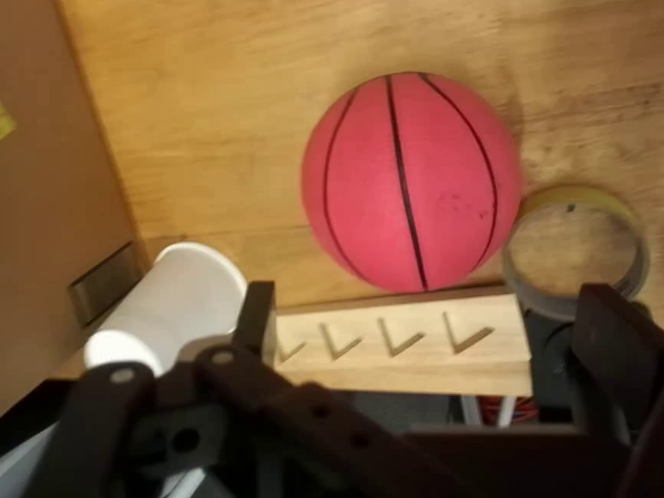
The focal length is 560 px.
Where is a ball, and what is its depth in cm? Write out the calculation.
Pixel: (412, 180)
Opposite edges: (326, 251), (494, 111)
Size in the image = √((494 - 326)² + (251 - 111)²) = 219 px
Physical size ≈ 11.4 cm
Depth = focal length × physical size / size in the image = 560 × 11.4 / 219 = 29.2 cm
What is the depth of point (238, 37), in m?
0.371
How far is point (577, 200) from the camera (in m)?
0.323
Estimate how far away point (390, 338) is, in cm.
41.9
